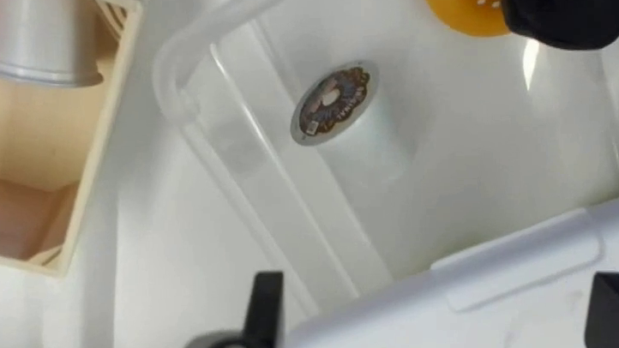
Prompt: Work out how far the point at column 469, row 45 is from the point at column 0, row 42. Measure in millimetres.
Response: 212 mm

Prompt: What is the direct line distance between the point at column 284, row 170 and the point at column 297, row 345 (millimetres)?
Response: 133 mm

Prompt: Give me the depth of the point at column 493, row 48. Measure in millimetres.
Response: 320 mm

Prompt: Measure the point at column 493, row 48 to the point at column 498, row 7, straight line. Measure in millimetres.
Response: 34 mm

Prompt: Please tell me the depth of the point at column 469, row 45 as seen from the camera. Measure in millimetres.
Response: 319 mm

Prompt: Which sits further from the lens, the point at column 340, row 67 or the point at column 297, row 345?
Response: The point at column 340, row 67

